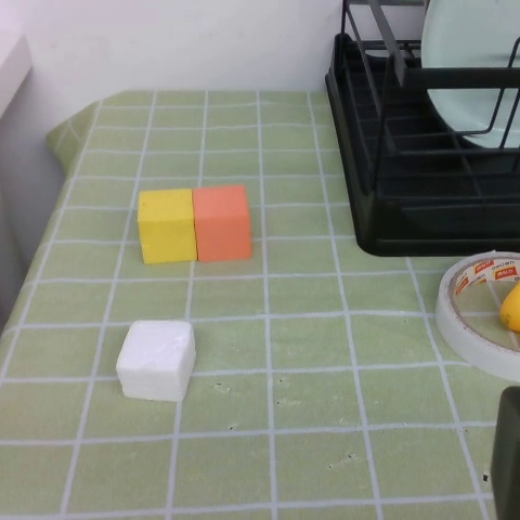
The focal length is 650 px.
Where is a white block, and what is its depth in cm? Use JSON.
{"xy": [156, 360], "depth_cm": 35.2}
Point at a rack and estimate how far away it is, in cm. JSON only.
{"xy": [430, 192], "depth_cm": 47.8}
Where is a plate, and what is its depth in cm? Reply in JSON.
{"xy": [468, 33], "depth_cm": 51.4}
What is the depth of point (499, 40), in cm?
52.0
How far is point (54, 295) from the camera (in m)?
0.43
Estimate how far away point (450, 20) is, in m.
0.50
